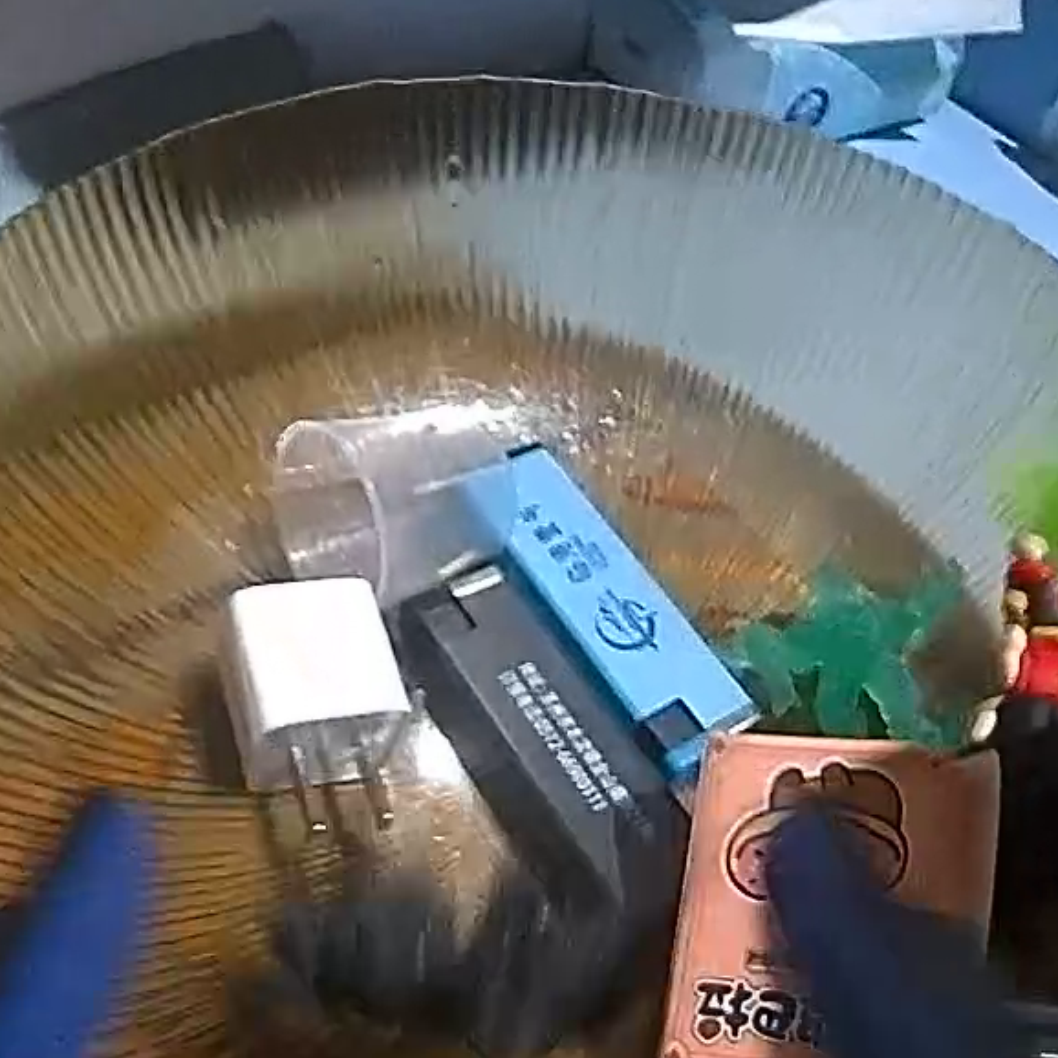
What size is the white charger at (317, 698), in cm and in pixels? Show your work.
Physical span ~ 3.6 cm
Opposite edges: (300, 582), (330, 783)
Apparent span = sqrt((330 - 300)**2 + (783 - 582)**2) = 203 px
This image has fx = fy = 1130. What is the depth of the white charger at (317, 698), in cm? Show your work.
Depth = focal length * physical span / apparent span = 1130 * 3.6 / 203 = 20.0 cm
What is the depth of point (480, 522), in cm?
22.6
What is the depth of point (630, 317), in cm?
28.2
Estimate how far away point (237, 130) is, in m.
0.22
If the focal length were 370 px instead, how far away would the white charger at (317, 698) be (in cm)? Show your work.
Depth = focal length * physical span / apparent span = 370 * 3.6 / 203 = 6.6 cm
